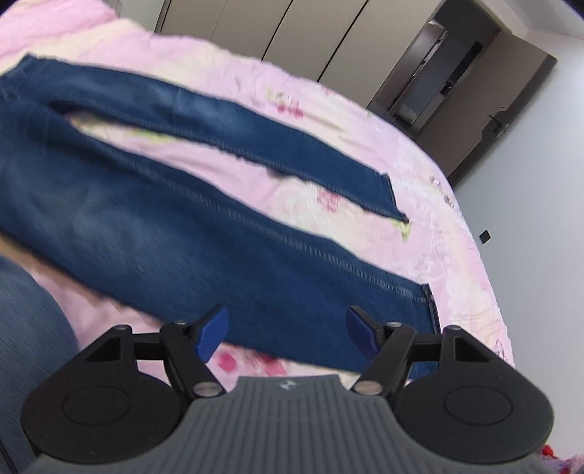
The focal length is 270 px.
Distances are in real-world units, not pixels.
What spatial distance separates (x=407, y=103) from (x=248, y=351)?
459.7cm

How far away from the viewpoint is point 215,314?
4.21 inches

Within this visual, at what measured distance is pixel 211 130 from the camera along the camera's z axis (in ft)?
1.328

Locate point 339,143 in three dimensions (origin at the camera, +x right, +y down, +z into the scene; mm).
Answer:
(115, -241, 591)

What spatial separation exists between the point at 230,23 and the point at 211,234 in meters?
1.900

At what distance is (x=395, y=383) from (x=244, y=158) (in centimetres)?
39.5

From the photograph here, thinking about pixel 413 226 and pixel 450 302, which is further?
pixel 413 226

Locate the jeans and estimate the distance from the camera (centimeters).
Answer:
[175, 226], 27.3 centimeters

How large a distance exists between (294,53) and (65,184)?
185.0 cm

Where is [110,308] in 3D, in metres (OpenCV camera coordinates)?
(-0.161, 0.055, 0.202)

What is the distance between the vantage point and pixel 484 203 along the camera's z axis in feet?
5.672

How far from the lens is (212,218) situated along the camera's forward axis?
0.306 meters

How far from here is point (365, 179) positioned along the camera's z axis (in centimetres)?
54.0

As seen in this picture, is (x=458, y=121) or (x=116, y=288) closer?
(x=116, y=288)

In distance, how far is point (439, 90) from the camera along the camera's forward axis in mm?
3408

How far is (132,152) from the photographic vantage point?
30.4cm

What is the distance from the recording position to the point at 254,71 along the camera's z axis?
0.631m

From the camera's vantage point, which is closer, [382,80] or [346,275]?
[346,275]
